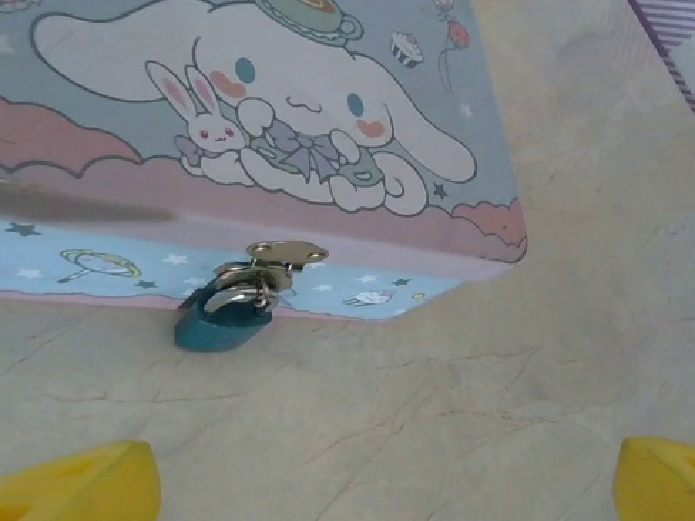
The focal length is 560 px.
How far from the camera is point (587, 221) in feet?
1.168

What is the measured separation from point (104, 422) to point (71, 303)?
38 millimetres

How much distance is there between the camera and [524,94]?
37.4 cm

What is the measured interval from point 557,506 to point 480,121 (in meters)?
0.178

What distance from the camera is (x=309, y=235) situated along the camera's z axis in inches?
5.61

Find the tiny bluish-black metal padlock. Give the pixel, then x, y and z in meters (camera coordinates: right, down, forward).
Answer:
[221,320], at (-0.038, 0.018, 0.173)

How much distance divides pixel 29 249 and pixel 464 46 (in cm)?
16.4

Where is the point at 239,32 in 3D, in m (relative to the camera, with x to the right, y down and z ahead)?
(-0.029, -0.062, 0.153)

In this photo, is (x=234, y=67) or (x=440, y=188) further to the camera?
(x=440, y=188)

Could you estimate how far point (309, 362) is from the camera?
212 mm

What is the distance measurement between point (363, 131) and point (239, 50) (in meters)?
0.041

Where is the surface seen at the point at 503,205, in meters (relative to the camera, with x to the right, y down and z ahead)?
(0.053, -0.019, 0.188)

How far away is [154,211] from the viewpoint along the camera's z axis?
12.3cm

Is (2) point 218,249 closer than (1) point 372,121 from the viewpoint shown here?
Yes

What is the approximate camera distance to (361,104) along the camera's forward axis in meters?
0.169

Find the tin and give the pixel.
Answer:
(120,0)

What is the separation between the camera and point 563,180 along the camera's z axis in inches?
14.15

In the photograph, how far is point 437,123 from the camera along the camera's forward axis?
0.609ft

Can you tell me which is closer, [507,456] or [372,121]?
[372,121]
